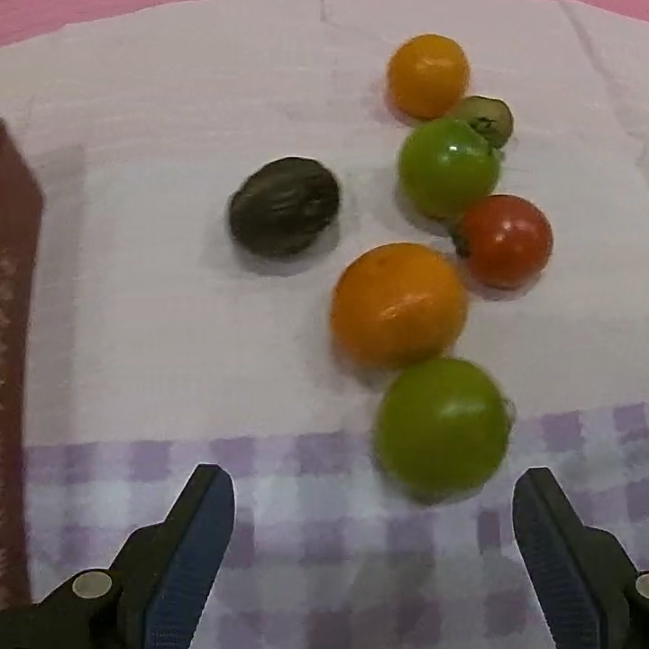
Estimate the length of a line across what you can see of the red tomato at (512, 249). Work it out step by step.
Actual span ≈ 3.0 cm
Opposite edges: (478, 202), (533, 278)
Span in the image = √((533 - 478)² + (278 - 202)²) = 94 px
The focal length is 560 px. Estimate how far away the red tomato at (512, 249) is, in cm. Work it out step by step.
Depth = focal length · actual span / span in the image = 560 · 3.0 / 94 = 17.9 cm
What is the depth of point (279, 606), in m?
0.14
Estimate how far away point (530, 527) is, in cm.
10.2
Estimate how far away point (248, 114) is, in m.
0.22
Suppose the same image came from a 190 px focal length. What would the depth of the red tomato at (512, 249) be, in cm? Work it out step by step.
Depth = focal length · actual span / span in the image = 190 · 3.0 / 94 = 6.1 cm
